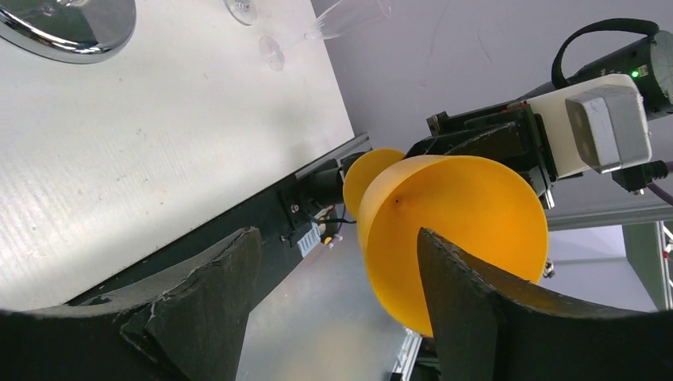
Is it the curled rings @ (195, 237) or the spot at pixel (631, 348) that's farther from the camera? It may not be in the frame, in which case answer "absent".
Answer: absent
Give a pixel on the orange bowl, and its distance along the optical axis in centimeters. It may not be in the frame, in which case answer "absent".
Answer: (468, 214), 18.4 centimetres
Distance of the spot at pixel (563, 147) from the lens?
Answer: 22.9 centimetres
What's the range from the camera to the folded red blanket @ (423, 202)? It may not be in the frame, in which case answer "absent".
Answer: absent
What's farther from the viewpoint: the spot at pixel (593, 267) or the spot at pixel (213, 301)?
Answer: The spot at pixel (593, 267)
